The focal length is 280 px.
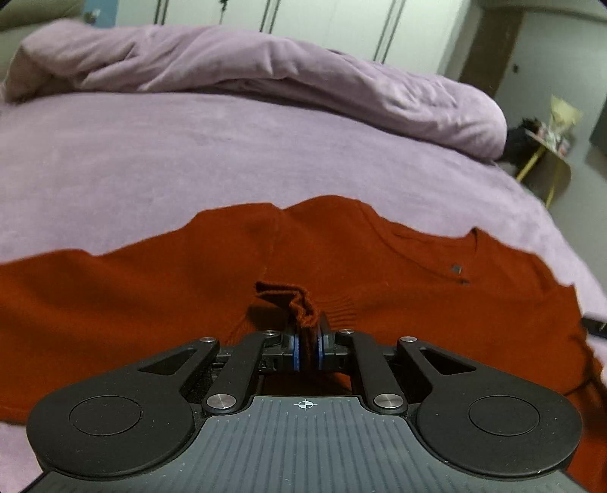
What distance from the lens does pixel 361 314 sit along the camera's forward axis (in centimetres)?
17.4

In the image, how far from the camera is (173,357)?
8.2 centimetres

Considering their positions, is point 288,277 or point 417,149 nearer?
point 288,277

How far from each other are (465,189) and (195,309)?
1.652 feet

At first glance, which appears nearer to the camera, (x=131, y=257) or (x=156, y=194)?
(x=131, y=257)

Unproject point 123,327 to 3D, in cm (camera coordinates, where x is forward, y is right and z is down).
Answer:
(14.2, -11.0, 4.7)

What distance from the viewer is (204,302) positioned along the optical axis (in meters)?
0.174

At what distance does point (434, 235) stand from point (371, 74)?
0.514 meters

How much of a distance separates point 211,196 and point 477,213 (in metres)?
0.394

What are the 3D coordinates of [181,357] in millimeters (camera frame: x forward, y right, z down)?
(85, -42, 37)

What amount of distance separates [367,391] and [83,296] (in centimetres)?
17.8

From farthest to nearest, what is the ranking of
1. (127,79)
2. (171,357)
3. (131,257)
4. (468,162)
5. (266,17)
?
1. (266,17)
2. (468,162)
3. (127,79)
4. (131,257)
5. (171,357)

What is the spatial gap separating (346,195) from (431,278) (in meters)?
0.145

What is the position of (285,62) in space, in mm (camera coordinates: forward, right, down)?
(556, -44, -438)

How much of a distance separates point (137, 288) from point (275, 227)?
121 mm

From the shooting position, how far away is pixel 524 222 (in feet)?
1.454

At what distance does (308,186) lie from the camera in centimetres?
32.3

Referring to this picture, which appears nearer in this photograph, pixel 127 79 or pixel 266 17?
pixel 127 79

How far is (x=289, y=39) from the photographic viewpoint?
58.1 cm

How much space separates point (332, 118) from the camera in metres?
0.594

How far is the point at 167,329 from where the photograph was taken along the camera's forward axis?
0.150 metres

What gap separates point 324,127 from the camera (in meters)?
0.528

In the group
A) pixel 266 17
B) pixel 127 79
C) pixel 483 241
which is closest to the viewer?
pixel 483 241
